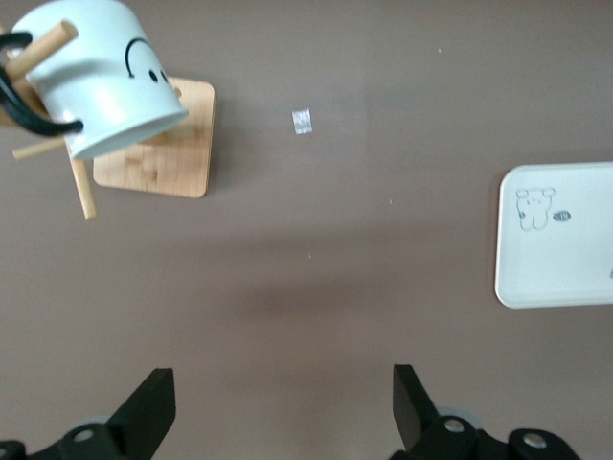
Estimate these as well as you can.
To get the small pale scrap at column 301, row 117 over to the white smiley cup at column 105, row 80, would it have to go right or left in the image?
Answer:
Left.
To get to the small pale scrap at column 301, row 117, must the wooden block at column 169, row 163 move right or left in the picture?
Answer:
Right.
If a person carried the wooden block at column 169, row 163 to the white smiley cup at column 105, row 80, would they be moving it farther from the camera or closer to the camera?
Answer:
Closer.
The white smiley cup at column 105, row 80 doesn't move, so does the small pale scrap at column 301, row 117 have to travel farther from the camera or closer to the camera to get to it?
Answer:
Closer.
